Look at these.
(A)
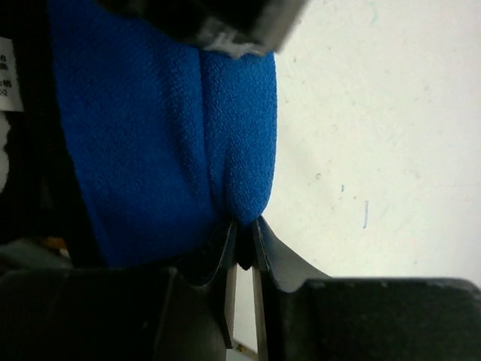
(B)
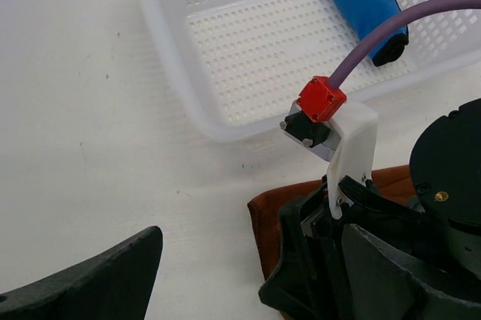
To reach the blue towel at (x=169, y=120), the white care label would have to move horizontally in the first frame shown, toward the right.
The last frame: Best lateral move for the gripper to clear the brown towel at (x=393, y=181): left.
